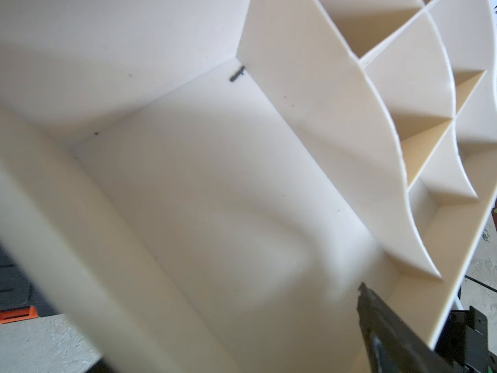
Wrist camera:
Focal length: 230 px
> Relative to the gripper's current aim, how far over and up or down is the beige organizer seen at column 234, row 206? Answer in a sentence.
The gripper is lined up with the beige organizer once it moves 16 mm to the left and 32 mm up.
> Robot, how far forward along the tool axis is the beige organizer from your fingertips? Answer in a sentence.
To be level with the beige organizer, the gripper must still advance 19 mm.
